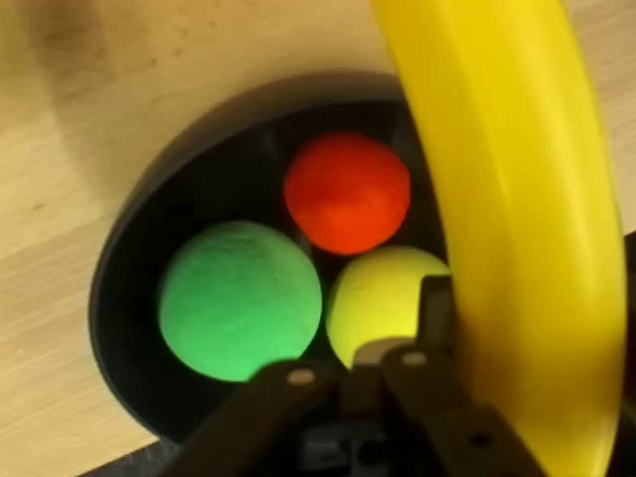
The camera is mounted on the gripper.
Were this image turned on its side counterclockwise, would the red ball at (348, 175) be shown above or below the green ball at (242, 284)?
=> above
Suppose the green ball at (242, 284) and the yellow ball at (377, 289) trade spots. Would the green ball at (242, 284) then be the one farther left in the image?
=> no
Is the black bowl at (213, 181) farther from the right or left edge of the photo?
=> right
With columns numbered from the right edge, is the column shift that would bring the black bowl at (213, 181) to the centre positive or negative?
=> negative
